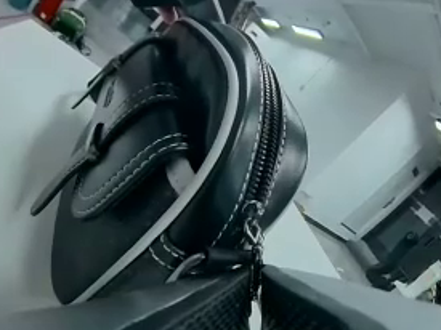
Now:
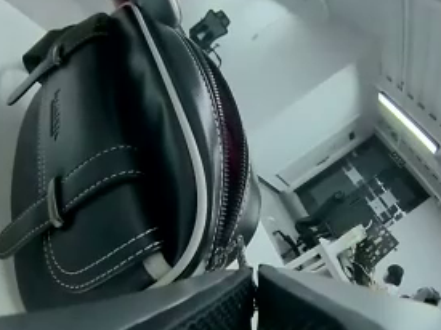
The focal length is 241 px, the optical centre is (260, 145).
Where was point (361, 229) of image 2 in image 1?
[440, 266]
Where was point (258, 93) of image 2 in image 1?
[313, 141]
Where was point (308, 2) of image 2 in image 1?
[347, 46]
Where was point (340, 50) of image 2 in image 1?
[387, 85]
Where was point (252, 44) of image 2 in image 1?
[300, 94]
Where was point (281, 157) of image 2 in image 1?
[344, 204]
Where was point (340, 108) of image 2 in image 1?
[398, 143]
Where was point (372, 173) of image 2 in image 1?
out of view
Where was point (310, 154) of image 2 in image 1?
[374, 197]
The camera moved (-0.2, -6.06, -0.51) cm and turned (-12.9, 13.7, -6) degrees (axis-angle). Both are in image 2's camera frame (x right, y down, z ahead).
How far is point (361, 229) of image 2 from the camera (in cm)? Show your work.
Same point in image 1: (440, 266)
Lens distortion: too large to triangulate
Estimated depth ≈ 156.2 cm
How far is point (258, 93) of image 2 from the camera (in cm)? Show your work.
Same point in image 1: (313, 141)
Lens distortion: small
With the camera's turn undone = (313, 141) rotated by (12.9, -13.7, 6) degrees = (258, 89)
Shift in y = 89 − 93 = -4 px, too small to triangulate
Estimated depth ≈ 378.8 cm
